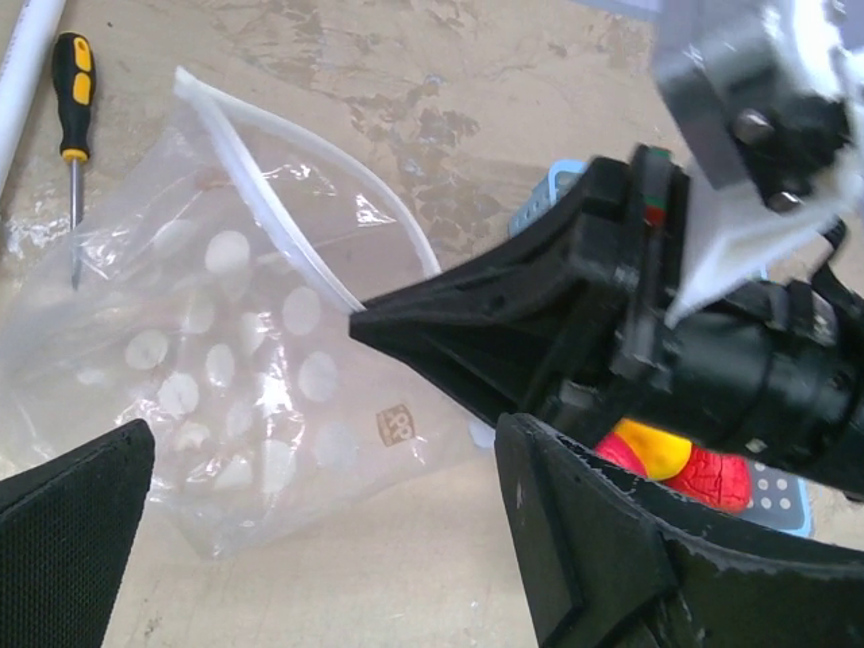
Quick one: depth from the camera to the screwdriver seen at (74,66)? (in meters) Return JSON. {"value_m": 0.427}
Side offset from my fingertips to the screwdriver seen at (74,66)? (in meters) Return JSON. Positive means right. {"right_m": -0.206}
